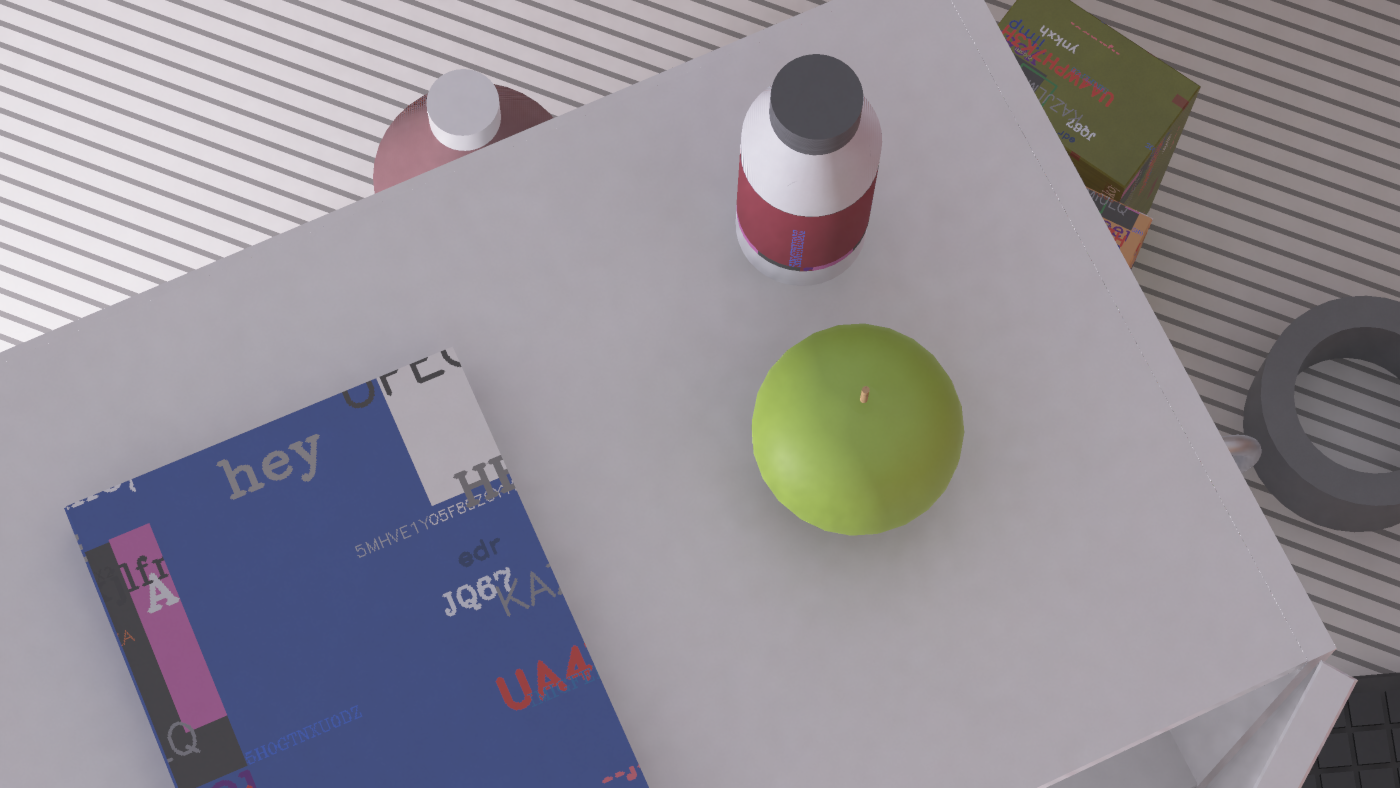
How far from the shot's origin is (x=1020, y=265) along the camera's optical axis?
1.084 meters

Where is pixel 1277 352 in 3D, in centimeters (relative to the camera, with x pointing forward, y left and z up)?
(150.7, -28.6, 2.1)

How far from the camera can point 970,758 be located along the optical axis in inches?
40.47

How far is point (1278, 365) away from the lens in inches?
59.26

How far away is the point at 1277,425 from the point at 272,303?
1.989ft

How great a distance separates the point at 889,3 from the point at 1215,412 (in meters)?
0.498

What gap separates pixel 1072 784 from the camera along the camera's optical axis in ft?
4.104

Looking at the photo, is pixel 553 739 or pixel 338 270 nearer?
pixel 553 739

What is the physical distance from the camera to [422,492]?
1.034 metres

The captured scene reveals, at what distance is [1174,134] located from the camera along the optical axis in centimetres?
145.7

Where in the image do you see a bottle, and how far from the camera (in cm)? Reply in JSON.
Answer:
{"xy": [807, 172], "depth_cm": 99.5}

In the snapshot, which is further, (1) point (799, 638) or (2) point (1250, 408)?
(2) point (1250, 408)

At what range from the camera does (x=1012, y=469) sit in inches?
41.73

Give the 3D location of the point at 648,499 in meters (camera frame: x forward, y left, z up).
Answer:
(1.055, 0.018, -0.037)

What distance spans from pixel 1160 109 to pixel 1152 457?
1.308 feet

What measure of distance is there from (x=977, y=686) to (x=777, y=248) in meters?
0.165

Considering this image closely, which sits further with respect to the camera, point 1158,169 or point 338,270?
point 1158,169

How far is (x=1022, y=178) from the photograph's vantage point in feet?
3.589
